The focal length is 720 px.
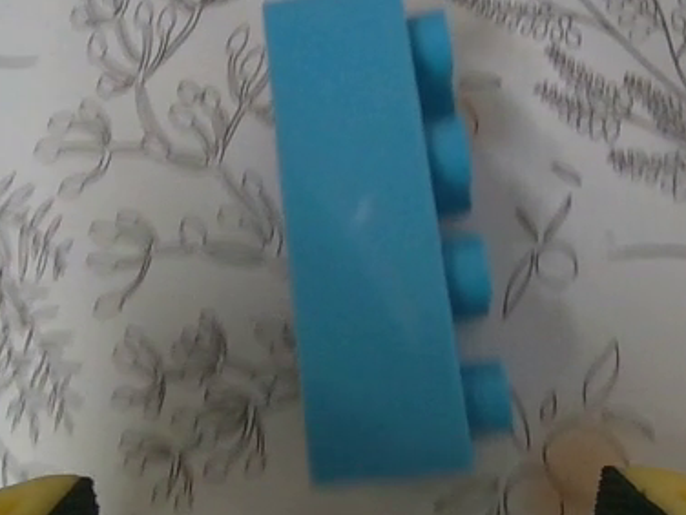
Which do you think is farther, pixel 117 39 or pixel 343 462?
pixel 117 39

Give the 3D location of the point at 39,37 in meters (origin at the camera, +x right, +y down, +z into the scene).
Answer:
(-0.060, -0.043, 0.138)

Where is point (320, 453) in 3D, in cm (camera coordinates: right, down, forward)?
(-0.3, 2.3, 8.4)

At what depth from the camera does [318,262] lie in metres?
0.087

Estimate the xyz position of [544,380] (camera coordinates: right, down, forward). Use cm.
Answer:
(3.1, 1.9, 11.0)

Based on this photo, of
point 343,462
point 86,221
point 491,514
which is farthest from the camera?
point 86,221

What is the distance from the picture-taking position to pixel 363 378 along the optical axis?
0.084 metres

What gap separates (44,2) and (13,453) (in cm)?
8.6

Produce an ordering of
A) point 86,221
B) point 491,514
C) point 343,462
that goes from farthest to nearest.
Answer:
point 86,221 > point 491,514 > point 343,462

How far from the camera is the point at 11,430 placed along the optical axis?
0.409 feet

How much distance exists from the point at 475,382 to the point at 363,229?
0.023 m

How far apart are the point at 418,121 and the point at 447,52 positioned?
0.013 m

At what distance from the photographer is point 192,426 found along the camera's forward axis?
0.391ft

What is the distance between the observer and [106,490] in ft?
0.393

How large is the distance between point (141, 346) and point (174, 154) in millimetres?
35

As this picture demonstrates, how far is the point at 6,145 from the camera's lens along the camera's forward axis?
13.5 centimetres

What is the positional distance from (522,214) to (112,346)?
7.3 cm

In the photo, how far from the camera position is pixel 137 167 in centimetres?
12.9

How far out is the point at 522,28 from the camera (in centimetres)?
12.0

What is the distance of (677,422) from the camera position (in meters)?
0.106

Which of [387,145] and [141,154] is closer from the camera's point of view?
[387,145]

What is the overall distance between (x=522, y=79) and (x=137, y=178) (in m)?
0.070

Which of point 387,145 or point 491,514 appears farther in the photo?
point 491,514
